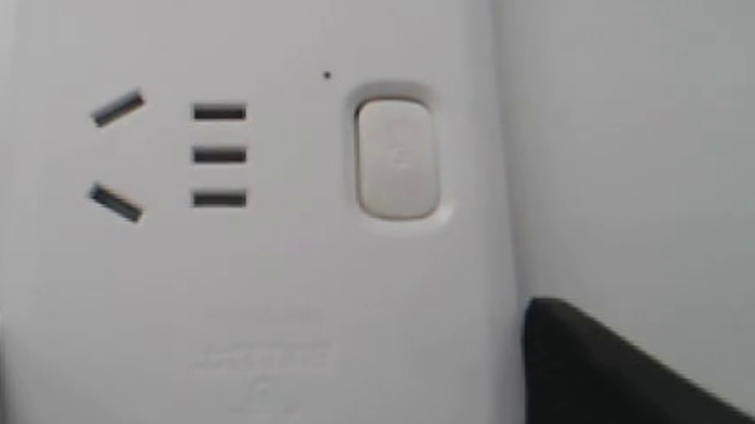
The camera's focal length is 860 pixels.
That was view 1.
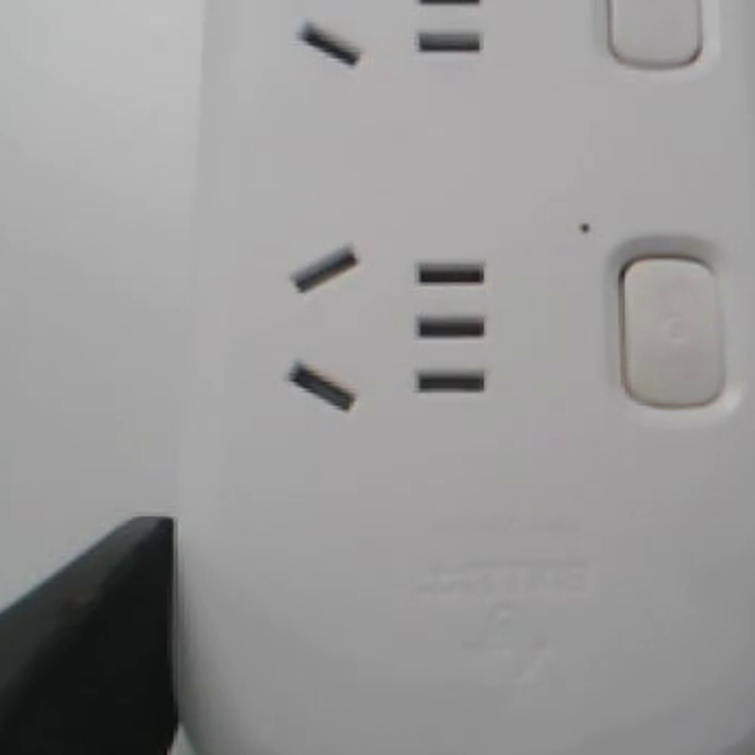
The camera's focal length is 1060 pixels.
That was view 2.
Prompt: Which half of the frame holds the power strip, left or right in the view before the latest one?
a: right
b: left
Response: b

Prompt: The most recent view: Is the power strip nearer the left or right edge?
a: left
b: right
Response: b

